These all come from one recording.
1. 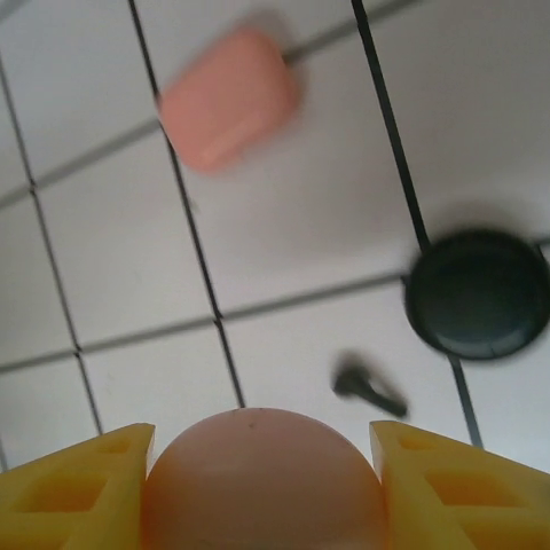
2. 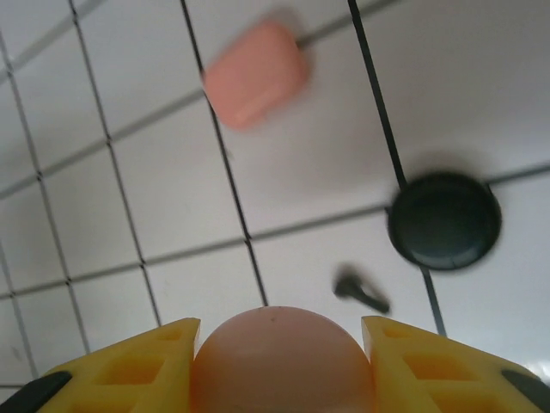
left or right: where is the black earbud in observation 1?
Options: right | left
right
